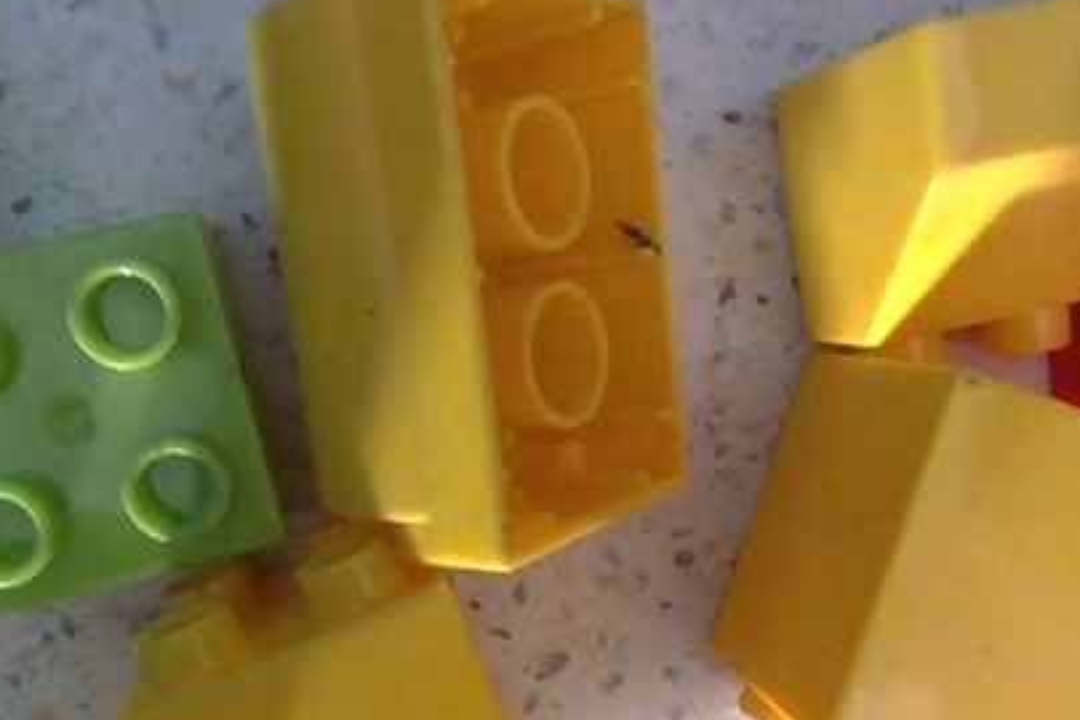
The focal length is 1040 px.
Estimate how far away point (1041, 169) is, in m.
0.092
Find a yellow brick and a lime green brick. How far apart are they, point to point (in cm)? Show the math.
Yellow brick: pixel (990, 166), depth ≈ 9.0 cm
Lime green brick: pixel (60, 385), depth ≈ 9.1 cm
Gap across the image ≈ 8.4 cm
Depth gap = 9.1 - 9.0 = 0.1 cm
Straight-line distance = √(gap across the image² + depth gap²) = √(8.4² + 0.1²) = 8.4 cm
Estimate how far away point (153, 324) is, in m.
0.091
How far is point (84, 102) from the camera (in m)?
0.106
